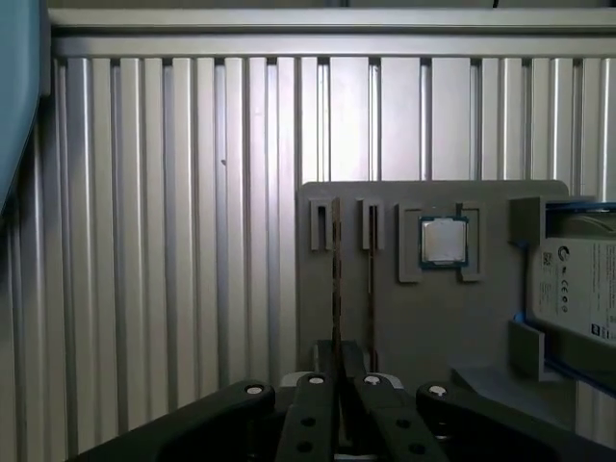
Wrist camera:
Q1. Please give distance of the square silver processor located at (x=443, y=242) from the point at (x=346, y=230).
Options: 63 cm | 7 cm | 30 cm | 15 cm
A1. 7 cm

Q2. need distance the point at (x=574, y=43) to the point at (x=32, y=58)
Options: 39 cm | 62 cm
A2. 39 cm

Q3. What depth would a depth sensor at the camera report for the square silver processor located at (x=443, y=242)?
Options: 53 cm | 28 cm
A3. 28 cm

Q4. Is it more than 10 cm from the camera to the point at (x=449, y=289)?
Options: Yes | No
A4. Yes

